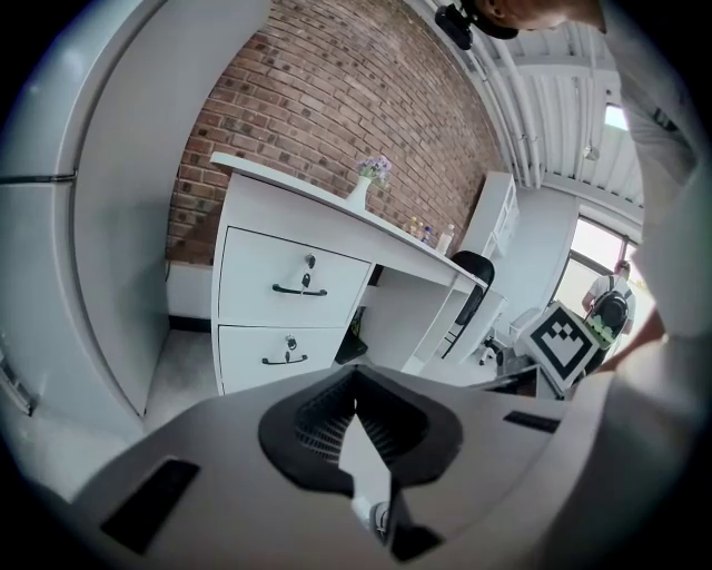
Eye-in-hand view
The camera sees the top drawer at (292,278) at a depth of 310 mm.
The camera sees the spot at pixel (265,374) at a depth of 373 mm.
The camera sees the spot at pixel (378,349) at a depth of 1024 mm.
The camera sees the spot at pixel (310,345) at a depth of 411 mm.
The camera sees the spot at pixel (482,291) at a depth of 1290 mm.
